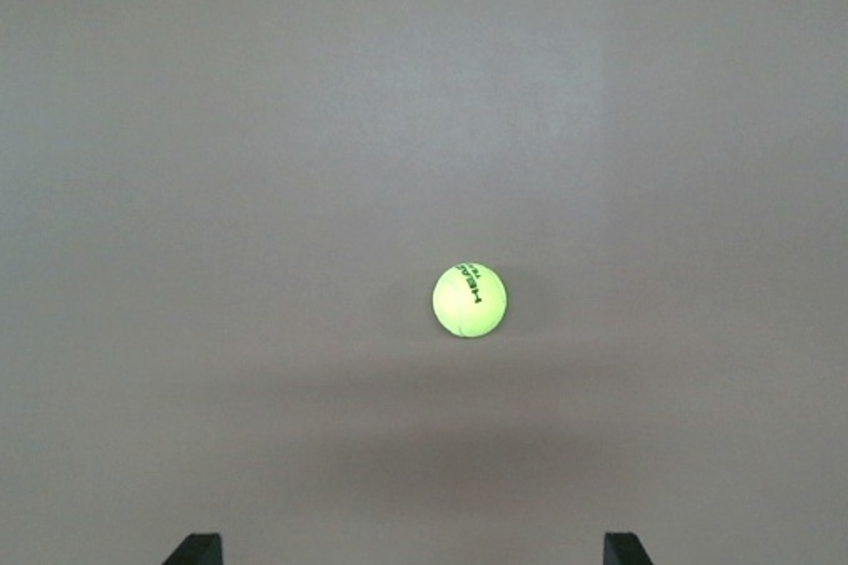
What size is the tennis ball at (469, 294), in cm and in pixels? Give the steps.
True size ≈ 6.4 cm
Edges: (469, 264), (469, 337)
Size in pixels = 337 − 264 = 73 px
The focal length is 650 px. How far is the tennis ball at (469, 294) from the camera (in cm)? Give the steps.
Depth = focal length × true size ÷ size in pixels = 650 × 6.4 ÷ 73 = 57.0 cm
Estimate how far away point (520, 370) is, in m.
0.62
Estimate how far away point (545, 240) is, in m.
0.61
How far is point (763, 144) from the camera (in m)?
0.59
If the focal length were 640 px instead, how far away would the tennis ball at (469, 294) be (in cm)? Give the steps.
Depth = focal length × true size ÷ size in pixels = 640 × 6.4 ÷ 73 = 56.1 cm
